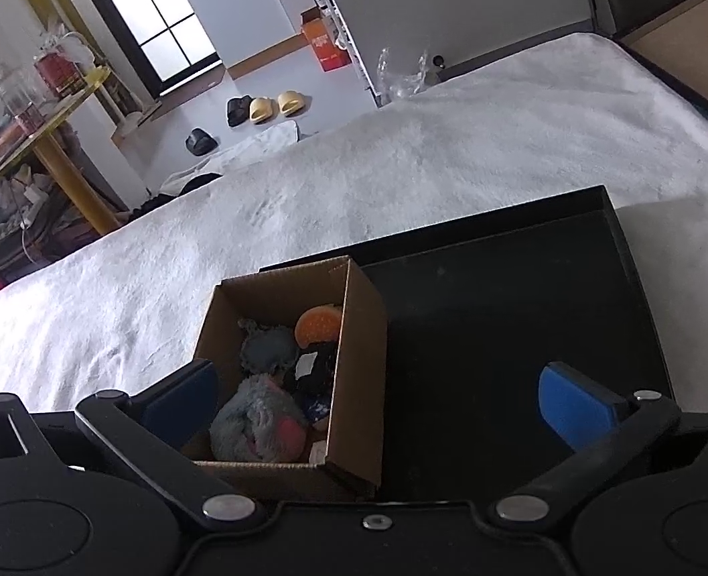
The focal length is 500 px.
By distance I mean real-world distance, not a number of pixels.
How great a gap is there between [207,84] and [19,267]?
1.828 m

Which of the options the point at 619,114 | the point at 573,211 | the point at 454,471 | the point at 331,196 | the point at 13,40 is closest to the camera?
the point at 454,471

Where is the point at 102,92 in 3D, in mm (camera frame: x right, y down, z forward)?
(-1605, -1192, 2693)

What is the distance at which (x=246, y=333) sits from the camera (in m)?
0.488

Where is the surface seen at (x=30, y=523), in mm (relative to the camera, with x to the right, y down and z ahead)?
(-45, 34, 54)

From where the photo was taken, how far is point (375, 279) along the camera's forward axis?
52.1cm

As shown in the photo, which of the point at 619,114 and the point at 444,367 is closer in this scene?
the point at 444,367

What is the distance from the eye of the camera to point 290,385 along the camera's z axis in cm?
43.3

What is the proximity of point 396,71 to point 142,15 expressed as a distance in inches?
84.58

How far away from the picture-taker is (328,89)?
1.976m

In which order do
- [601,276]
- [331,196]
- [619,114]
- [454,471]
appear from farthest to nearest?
1. [331,196]
2. [619,114]
3. [601,276]
4. [454,471]

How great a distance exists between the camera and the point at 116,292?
0.760 meters

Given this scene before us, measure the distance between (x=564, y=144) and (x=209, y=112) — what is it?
2.238m

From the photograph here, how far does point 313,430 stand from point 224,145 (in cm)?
185.1

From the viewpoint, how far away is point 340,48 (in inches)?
79.19

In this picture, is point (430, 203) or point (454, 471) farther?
point (430, 203)

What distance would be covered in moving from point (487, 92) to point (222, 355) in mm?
528

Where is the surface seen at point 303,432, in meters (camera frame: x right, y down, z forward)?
(-0.042, 0.119, 0.396)

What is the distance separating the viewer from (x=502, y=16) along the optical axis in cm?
143.6

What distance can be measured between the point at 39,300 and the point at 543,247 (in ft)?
3.064

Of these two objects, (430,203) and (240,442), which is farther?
(430,203)

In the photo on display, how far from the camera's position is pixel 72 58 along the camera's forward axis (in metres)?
0.993

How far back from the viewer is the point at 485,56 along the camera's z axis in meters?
1.521
